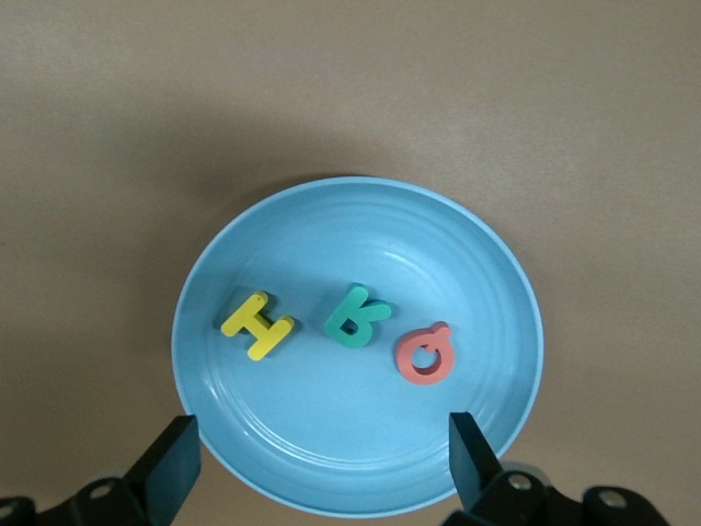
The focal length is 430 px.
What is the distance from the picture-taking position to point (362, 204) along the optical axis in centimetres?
21.9

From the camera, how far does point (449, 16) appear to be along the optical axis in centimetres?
20.8

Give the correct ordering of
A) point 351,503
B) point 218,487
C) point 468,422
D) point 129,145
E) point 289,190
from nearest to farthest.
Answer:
point 468,422 < point 289,190 < point 129,145 < point 351,503 < point 218,487

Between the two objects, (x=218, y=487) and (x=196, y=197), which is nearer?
(x=196, y=197)

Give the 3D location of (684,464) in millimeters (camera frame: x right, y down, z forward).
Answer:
(209, 126, 266)

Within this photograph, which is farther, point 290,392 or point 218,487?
point 218,487

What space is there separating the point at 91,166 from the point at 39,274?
71mm

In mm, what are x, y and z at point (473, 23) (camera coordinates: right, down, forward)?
(60, -120, 209)

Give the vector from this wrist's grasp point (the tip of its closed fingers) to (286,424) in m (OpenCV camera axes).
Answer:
(-0.029, 0.037, 0.092)

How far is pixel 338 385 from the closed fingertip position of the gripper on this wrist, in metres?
0.088

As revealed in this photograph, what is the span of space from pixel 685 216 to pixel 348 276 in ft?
0.614

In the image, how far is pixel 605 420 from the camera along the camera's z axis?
25.9 cm

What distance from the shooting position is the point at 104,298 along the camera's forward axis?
0.795 ft

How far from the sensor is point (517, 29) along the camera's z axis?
0.209m

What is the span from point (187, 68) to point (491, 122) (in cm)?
15.8

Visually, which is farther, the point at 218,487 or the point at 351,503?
the point at 218,487

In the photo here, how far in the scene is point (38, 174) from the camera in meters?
0.226

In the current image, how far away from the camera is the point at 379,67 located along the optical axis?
0.214 metres

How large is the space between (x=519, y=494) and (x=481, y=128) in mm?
176

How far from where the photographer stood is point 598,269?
0.237 metres

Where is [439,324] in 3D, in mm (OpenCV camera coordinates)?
(49, 34, 238)

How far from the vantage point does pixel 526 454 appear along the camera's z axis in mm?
265

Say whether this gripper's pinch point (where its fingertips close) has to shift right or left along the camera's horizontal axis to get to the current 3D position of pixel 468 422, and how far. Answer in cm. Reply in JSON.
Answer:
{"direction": "right", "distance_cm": 4.9}

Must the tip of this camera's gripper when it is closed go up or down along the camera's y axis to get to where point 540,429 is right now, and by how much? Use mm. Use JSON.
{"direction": "down", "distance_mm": 42}

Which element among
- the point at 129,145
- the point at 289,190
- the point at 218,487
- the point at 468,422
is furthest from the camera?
the point at 218,487

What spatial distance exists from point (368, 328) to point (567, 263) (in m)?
0.118

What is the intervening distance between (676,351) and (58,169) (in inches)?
14.36
